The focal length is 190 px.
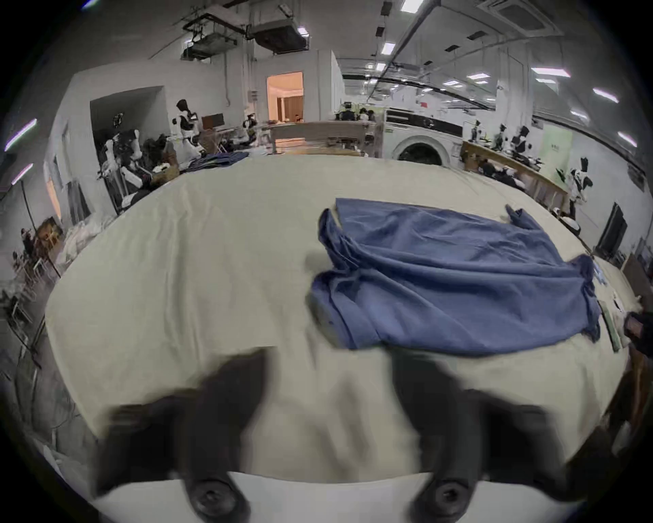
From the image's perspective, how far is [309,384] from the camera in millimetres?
136

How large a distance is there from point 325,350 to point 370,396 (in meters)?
0.056

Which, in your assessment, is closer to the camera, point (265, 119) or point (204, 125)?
point (204, 125)

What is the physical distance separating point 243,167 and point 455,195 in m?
0.768

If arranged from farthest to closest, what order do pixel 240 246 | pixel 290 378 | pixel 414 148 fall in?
pixel 414 148
pixel 240 246
pixel 290 378

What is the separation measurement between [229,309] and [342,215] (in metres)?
0.224

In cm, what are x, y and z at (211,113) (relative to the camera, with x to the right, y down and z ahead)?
(-313.0, -402.1, 358.8)

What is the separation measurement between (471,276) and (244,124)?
3.872m

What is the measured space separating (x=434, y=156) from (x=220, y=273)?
4.883 feet

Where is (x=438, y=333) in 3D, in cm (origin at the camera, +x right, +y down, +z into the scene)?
(10.4, 6.6, 15.3)

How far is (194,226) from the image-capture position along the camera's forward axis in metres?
0.318

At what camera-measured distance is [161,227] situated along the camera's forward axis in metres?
0.325

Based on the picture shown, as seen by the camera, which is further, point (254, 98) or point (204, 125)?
point (254, 98)

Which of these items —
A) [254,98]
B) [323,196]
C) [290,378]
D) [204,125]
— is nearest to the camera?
[290,378]

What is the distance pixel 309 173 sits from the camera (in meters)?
0.556

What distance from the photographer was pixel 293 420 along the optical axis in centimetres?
11.3

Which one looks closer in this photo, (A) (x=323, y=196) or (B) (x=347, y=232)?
(B) (x=347, y=232)

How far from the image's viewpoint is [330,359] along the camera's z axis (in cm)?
15.3

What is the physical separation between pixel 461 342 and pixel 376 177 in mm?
507

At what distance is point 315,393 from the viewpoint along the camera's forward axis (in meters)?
0.130

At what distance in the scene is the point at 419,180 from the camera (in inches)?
21.65

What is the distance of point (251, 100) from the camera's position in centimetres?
420.3

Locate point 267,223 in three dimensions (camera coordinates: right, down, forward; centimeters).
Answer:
(-10.2, -6.6, 31.6)
